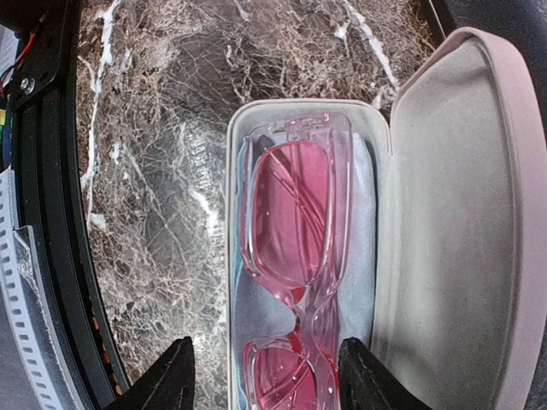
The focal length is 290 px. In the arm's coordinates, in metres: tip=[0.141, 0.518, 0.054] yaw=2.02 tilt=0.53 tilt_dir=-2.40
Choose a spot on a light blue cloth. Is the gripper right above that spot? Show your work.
Light blue cloth: pixel (261, 316)
Going straight down, the gripper lands at: (274, 335)
Gap right in the image ≈ -0.005 m
Gap up in the image ≈ 0.008 m
Image right, in the arm's axes = (cos(yaw), sin(yaw)) = (cos(2.02), sin(2.02)) = (-0.434, 0.901)
Image up, in the arm's axes = (-sin(yaw), cos(yaw)) = (-0.901, -0.434)
Move = gap right * image right + gap up * image up = -0.005 * (-0.434, 0.901) + 0.008 * (-0.901, -0.434) = (-0.005, -0.008) m
New position = tip + move = (0.141, 0.518) + (-0.005, -0.008) = (0.136, 0.510) m
Distance to move = sqrt((-0.005)^2 + (-0.008)^2) = 0.009 m
Lined up (within 0.02 m)? 0.009 < 0.02, so yes
